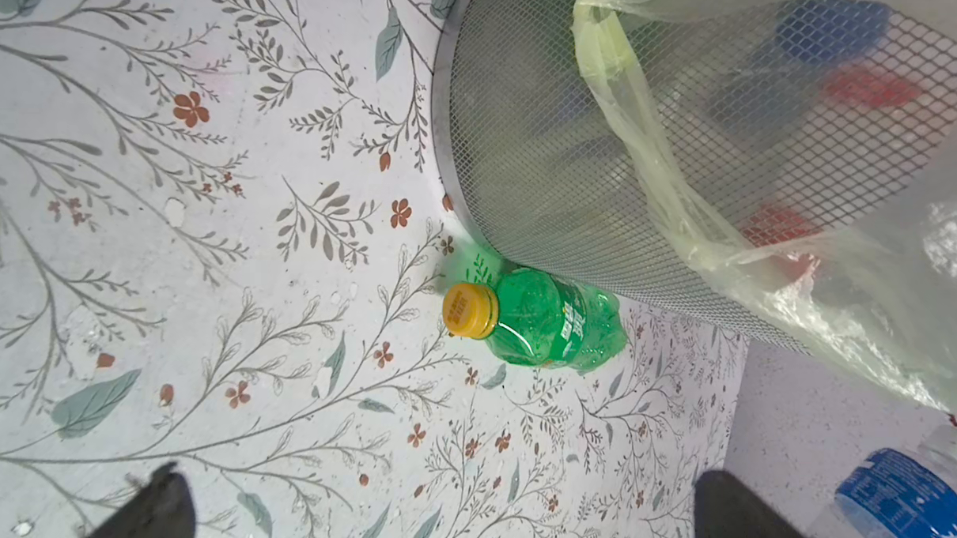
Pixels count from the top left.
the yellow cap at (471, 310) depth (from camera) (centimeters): 30.6
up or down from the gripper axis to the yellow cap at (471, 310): down
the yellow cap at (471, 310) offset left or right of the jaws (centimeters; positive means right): +0.8
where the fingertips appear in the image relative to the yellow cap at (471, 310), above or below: below
